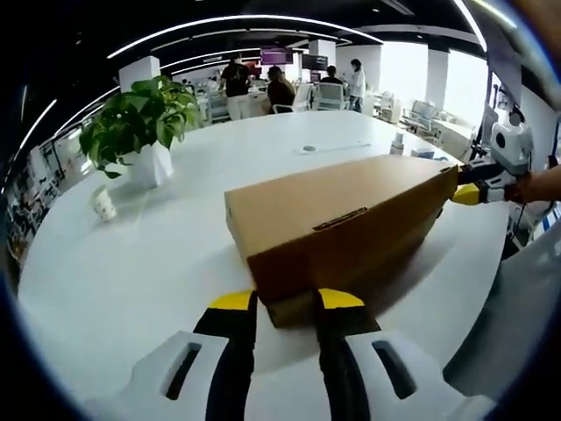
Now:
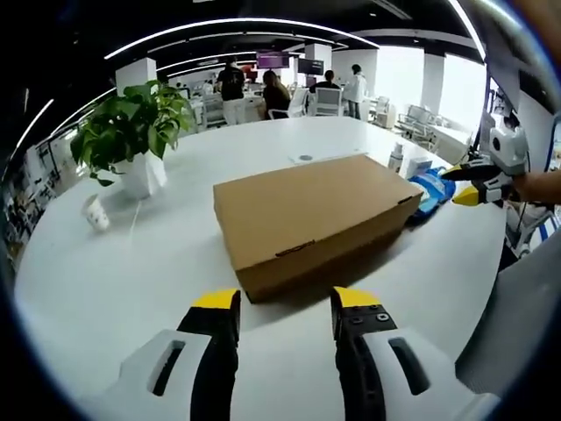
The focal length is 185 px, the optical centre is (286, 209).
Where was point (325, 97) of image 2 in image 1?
[327, 92]
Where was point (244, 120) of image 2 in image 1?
[249, 115]
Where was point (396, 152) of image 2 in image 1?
[397, 141]
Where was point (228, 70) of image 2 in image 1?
[232, 67]
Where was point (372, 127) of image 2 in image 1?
[377, 122]
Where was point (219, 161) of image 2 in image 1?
[225, 154]
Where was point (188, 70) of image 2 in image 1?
[192, 67]
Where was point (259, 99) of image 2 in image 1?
[264, 95]
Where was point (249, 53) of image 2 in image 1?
[253, 50]
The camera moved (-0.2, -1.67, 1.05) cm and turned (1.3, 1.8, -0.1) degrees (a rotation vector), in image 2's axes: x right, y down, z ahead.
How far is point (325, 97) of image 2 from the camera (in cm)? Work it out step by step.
In image 1: (327, 92)
Lens distortion: too large to triangulate
Estimated depth ≈ 266.7 cm
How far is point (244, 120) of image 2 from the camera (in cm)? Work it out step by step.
In image 1: (249, 115)
Lens distortion: too large to triangulate
Estimated depth ≈ 269.3 cm
